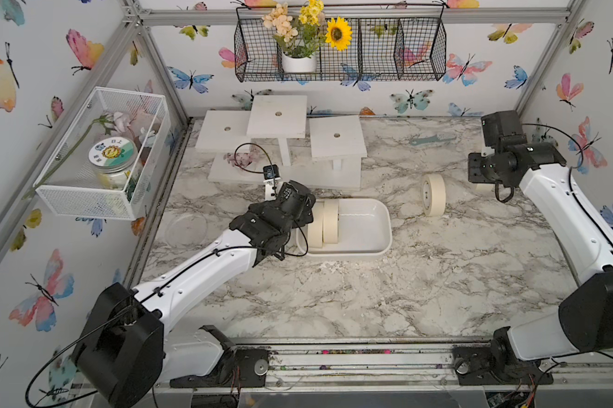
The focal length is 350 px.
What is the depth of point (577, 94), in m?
0.96
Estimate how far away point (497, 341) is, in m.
0.68
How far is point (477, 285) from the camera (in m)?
0.87
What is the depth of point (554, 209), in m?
0.51
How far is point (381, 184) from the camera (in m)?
1.06
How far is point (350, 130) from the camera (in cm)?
98.5
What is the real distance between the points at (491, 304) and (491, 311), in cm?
1.5
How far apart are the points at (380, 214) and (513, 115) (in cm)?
44.0
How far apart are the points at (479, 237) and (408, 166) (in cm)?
29.1
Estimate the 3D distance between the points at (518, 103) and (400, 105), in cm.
40.3
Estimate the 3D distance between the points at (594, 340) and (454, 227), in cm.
54.3
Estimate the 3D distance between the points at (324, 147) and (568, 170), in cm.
56.0
